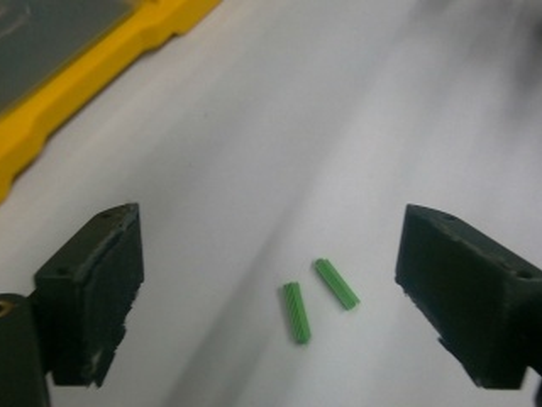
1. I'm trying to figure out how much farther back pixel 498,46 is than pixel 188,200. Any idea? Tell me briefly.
Roughly 9.2 cm.
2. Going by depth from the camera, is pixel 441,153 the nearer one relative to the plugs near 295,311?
nope
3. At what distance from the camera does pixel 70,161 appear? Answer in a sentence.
I'd estimate 18.2 cm.
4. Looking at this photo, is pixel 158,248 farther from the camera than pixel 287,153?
nope
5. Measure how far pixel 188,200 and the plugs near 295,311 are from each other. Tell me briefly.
approx 7.4 cm
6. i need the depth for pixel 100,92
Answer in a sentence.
It's roughly 20.5 cm from the lens.
